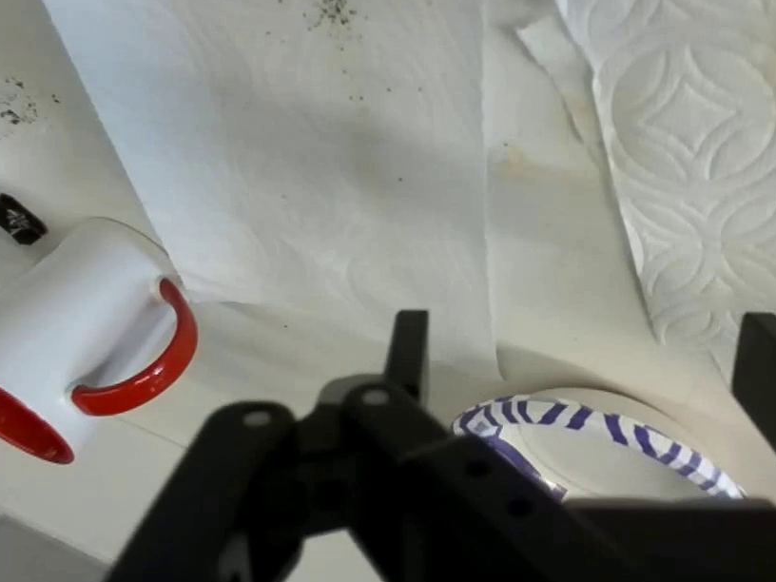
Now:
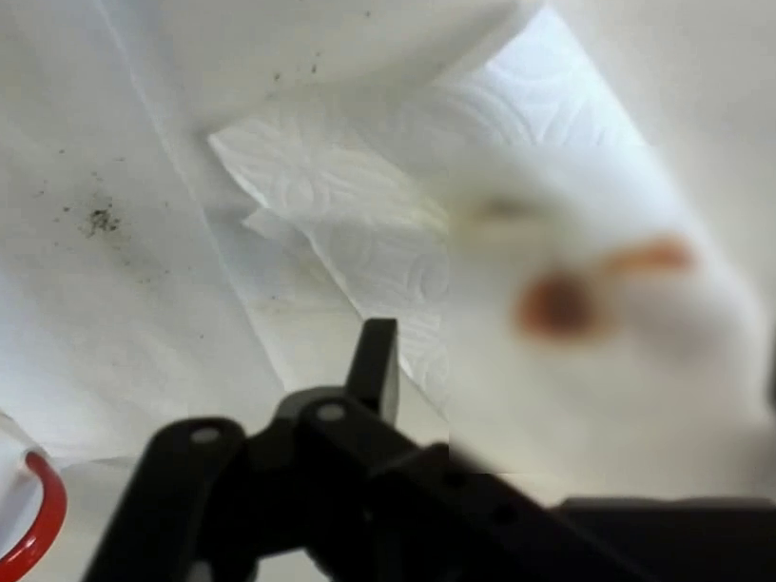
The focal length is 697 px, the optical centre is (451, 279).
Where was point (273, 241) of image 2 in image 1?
[544, 66]
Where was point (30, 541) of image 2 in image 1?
[158, 370]
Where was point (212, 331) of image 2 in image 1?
[416, 175]
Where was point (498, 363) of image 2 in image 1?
[766, 277]
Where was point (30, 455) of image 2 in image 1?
[164, 283]
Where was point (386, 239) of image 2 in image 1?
[702, 83]
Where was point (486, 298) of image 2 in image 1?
out of view
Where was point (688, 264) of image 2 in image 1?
out of view
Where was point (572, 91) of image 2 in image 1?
out of view
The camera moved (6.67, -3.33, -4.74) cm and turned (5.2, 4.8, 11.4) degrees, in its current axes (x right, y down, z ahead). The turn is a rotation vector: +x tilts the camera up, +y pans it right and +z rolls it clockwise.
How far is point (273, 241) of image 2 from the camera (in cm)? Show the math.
In image 1: (544, 66)
Lens distortion: small
Corrected for the turn = (544, 66) rotated by (-5.2, -4.8, -11.4) degrees = (448, 126)
Parallax in x = 448 - 273 = 175 px
Pixels from centre = 448 - 451 = -3 px
Depth = (focal length * move right - pixels from centre * move ahead) / parallax = (697 * 6.67 - (-3) * (-4.74)) / 175 = (4648.99 - 14.22) / 175 = 4634.77 / 175 = 26.5 cm
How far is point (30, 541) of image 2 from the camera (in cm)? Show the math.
In image 1: (158, 370)
Lens distortion: small
Corrected for the turn = (158, 370) rotated by (-5.2, -4.8, -11.4) degrees = (112, 506)
Parallax in x = 112 - 30 = 82 px
Pixels from centre = 112 - 451 = -339 px
Depth = (focal length * move right - pixels from centre * move ahead) / parallax = (697 * 6.67 - (-339) * (-4.74)) / 82 = (4648.99 - 1606.86) / 82 = 3042.13 / 82 = 37.1 cm
